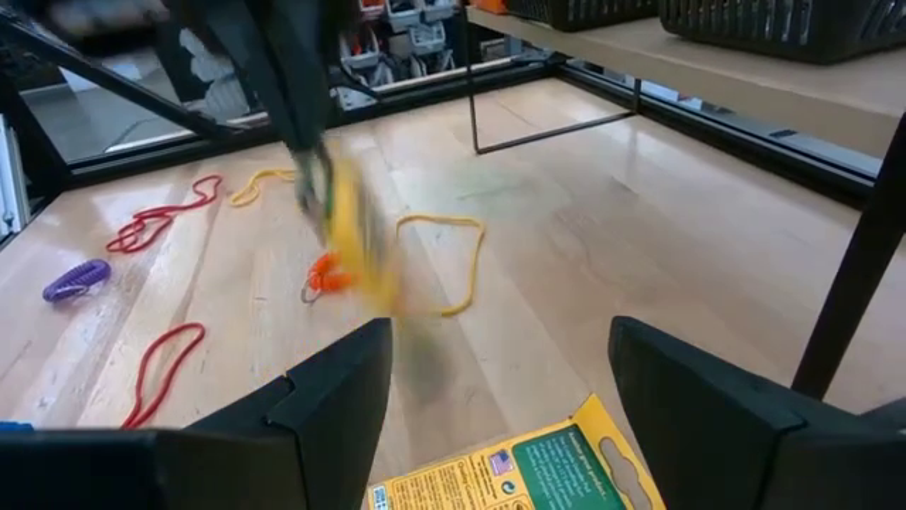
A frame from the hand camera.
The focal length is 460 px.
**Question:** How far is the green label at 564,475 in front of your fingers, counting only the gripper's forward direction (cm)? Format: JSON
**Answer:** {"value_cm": 5.6}

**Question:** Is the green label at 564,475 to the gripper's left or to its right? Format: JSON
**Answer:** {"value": "right"}

